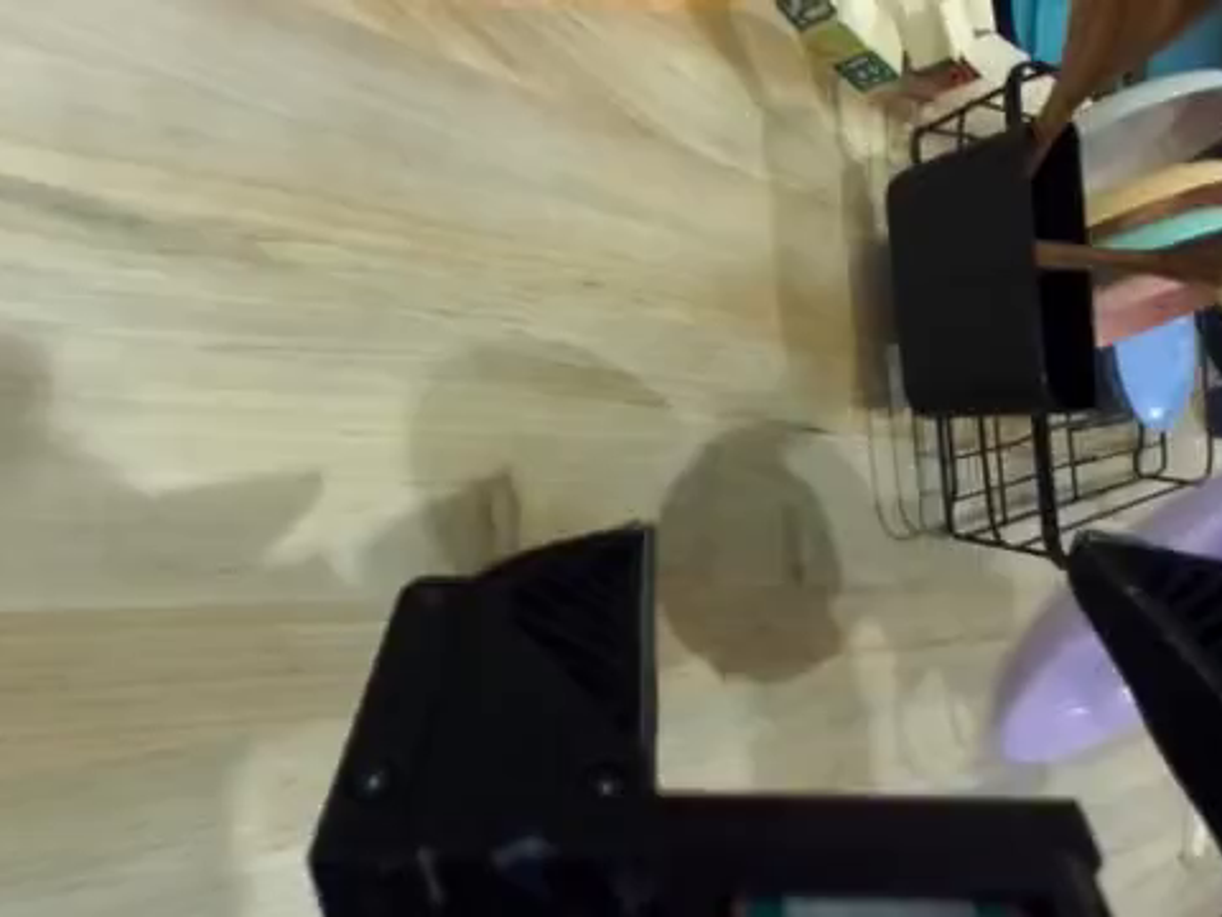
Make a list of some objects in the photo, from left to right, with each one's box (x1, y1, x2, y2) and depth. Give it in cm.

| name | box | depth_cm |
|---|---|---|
| black wire dish rack | [871, 64, 1214, 565] | 69.2 |
| black utensil holder | [886, 125, 1097, 415] | 49.6 |

